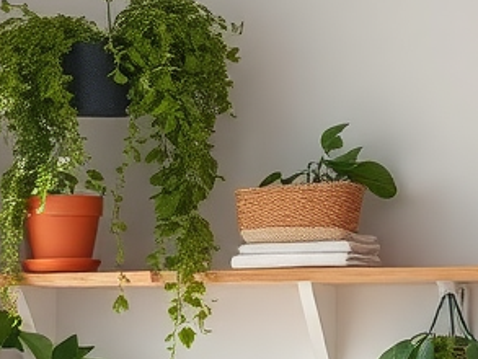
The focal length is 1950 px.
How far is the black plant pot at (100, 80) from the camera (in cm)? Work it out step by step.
Edge pixels: (95, 42), (95, 118)
Real span ~ 14.9 cm
Span in pixels = 118 - 42 = 76 px
Distance = focal length * real span / span in pixels = 1950 * 14.9 / 76 = 382.3 cm
